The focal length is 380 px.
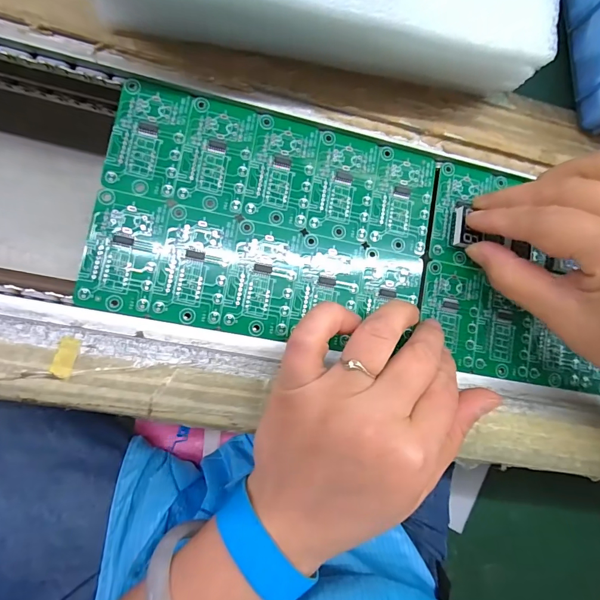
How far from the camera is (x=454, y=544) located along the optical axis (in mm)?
1005

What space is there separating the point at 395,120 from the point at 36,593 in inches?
18.71

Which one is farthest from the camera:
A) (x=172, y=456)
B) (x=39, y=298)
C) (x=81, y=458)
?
(x=172, y=456)

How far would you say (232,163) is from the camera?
212mm

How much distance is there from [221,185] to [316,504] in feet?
0.541

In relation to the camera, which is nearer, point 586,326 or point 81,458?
point 586,326

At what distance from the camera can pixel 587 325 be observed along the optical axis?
0.582 ft

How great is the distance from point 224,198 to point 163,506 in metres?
0.310

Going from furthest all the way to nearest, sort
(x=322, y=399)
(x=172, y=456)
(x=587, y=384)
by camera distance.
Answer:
(x=172, y=456)
(x=587, y=384)
(x=322, y=399)

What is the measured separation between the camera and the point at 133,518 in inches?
14.21

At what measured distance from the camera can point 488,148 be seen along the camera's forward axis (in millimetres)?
234

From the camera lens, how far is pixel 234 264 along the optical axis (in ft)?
0.681

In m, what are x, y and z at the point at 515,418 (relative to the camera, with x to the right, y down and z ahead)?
(0.123, 0.068, 0.219)

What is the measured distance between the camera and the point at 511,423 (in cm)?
21.8

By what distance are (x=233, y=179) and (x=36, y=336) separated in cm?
12.4

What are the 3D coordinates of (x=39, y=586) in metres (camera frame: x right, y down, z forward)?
(-0.229, 0.252, 0.338)

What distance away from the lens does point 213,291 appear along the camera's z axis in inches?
8.04

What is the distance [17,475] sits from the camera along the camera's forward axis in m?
0.369

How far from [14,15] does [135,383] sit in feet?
0.623

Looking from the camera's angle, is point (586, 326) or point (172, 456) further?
point (172, 456)

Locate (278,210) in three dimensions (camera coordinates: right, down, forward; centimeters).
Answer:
(-1.2, -5.0, 21.5)

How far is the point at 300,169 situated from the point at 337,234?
0.139 feet

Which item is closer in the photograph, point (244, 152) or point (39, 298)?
point (39, 298)
